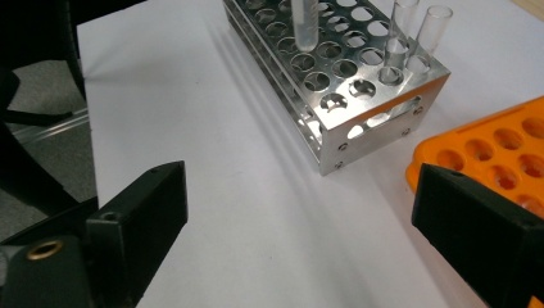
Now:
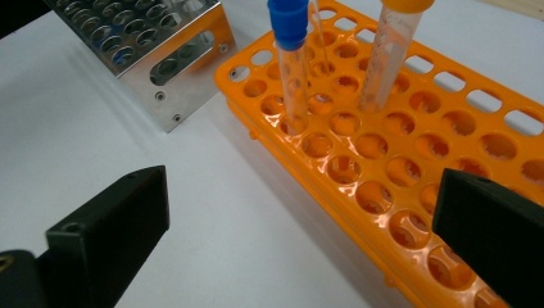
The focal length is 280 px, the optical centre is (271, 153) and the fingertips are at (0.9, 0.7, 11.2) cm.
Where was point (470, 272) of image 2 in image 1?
out of view
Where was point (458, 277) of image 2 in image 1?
out of view
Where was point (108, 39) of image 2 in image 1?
[313, 73]
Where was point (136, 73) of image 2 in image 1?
[343, 128]
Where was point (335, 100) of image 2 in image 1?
out of view
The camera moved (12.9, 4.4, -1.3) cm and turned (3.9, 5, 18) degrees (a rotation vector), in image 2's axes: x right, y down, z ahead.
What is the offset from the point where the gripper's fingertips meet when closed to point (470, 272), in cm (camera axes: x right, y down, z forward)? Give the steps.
Match in image 1: out of view, so can't triangulate
Estimated depth ≈ 12.4 cm
Right of the camera = (x - centre x) * depth / focal length = (470 - 271) * 12.4 / 280 = 8.8 cm
Down from the camera = (y - centre y) * depth / focal length = (272 - 153) * 12.4 / 280 = 5.3 cm
Offset = (right, down, depth) - fingertips = (8.8, 5.3, 12.4) - (0.9, 0.7, 11.2) = (7.9, 4.6, 1.2) cm
Would the fingertips close on that exact spot? no
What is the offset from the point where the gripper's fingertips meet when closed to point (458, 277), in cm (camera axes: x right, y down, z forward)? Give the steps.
Match in image 1: out of view, so can't triangulate
Estimated depth ≈ 12.5 cm
Right of the camera = (x - centre x) * depth / focal length = (458 - 271) * 12.5 / 280 = 8.3 cm
Down from the camera = (y - centre y) * depth / focal length = (277 - 153) * 12.5 / 280 = 5.5 cm
Offset = (right, down, depth) - fingertips = (8.3, 5.5, 12.5) - (0.9, 0.7, 11.2) = (7.4, 4.8, 1.3) cm
Would the fingertips close on that exact spot? no
